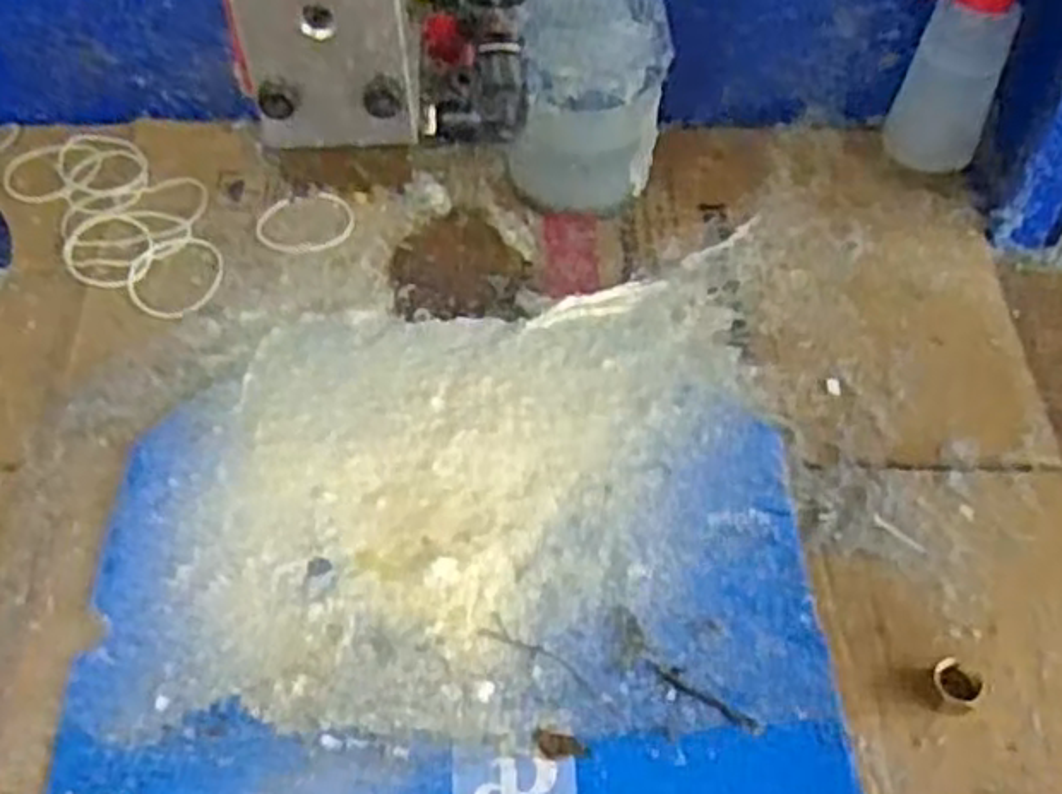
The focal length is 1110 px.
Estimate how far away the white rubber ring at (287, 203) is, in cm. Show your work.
Opposite edges: (254, 234), (355, 215)
Real span ≈ 5.6 cm
Span in the image = √((355 − 254)² + (234 − 215)²) = 103 px
Depth = focal length × real span ÷ span in the image = 1110 × 5.6 ÷ 103 = 60.3 cm
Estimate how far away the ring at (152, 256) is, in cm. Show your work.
Opposite edges: (126, 278), (223, 278)
Real span ≈ 5.0 cm
Span in the image = 223 − 126 = 97 px
Depth = focal length × real span ÷ span in the image = 1110 × 5.0 ÷ 97 = 57.2 cm
